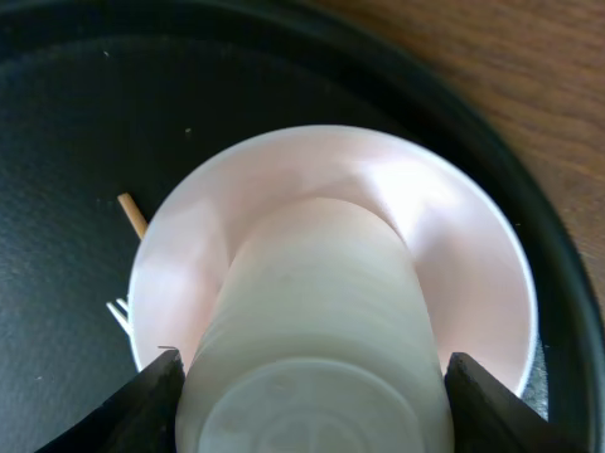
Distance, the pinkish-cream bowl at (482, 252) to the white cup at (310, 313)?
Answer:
About 0.066 meters
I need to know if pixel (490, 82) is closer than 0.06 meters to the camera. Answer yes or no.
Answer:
No
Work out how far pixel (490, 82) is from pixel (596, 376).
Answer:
About 0.126 meters
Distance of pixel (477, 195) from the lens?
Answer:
About 0.118 meters
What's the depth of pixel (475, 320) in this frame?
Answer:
About 0.126 meters
